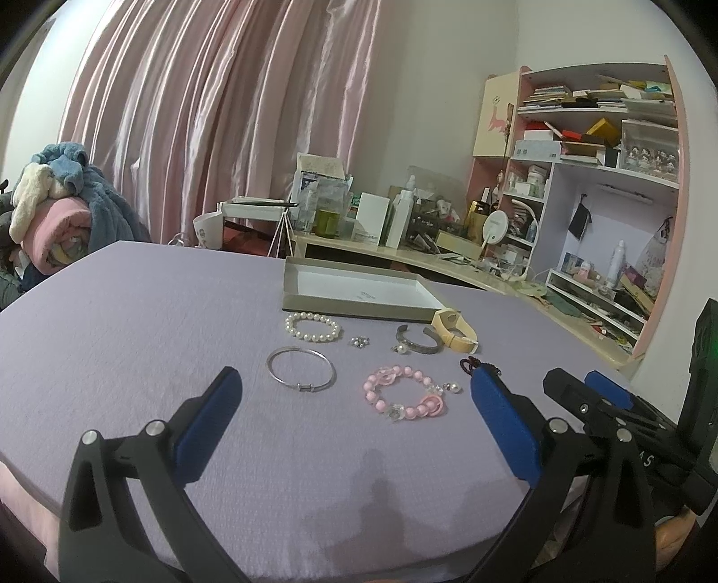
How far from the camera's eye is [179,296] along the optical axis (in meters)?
0.343

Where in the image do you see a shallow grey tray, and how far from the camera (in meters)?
(314, 301), 0.384 meters

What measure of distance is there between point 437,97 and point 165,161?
4.528 feet

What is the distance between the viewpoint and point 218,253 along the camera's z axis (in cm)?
55.2

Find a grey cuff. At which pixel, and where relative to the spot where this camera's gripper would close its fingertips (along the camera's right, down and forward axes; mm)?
[416,346], offset (77, 36, 224)

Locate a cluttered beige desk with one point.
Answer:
(449,264)

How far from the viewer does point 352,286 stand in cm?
52.9

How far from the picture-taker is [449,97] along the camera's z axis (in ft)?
3.841

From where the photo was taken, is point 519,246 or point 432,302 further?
point 519,246

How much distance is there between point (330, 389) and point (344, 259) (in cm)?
81.1

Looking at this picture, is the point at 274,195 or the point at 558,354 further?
the point at 274,195

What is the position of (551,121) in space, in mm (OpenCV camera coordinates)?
(911, -810, 865)

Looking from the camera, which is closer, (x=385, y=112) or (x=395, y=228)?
(x=395, y=228)

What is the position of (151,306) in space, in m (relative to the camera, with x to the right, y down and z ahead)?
(-0.281, 0.018, 0.298)

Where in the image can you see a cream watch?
(453,329)

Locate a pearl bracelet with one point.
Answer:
(313,326)

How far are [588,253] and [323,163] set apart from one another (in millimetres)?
1204

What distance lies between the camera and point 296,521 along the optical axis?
0.125 meters

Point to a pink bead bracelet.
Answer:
(404, 394)

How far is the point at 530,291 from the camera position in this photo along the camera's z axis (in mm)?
908

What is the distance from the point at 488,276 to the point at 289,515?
1.094m

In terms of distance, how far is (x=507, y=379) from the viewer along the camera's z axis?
12.85 inches

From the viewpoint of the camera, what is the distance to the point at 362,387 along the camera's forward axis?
0.881 feet
